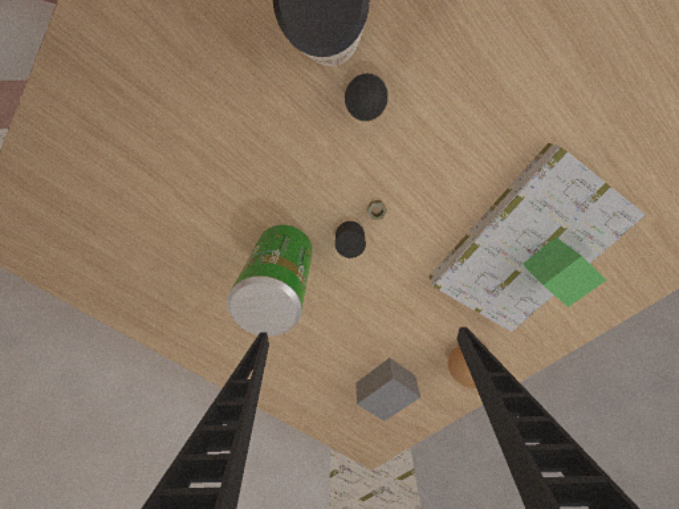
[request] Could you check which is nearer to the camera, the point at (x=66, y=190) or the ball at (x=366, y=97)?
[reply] ball at (x=366, y=97)
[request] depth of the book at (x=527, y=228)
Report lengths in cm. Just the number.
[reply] 35.3
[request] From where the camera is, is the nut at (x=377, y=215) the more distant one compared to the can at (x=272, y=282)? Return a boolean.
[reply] true
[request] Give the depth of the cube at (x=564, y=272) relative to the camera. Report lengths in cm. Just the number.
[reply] 32.7
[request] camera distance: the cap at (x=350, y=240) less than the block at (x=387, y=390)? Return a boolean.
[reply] true
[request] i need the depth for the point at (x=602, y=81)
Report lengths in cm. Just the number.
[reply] 30.7
